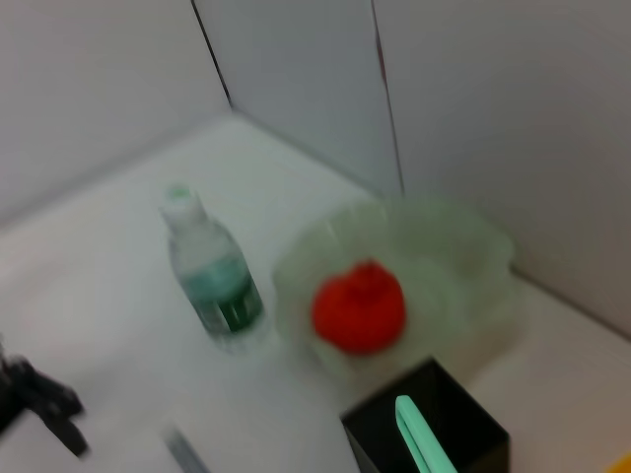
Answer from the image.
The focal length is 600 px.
Q1. How far does the surface at <356, 50> sit from the bowl at <444, 286>?
A1. 24.1 cm

Q2. I'd like to know the distance between the surface at <548, 38> and the surface at <530, 292>.
A2. 24.4 cm

Q3. between the surface at <504, 207> and the surface at <278, 84> which is further from camera
A3. the surface at <278, 84>

Q4. Say the depth of the bowl at <444, 286>.
A4. 57.1 cm

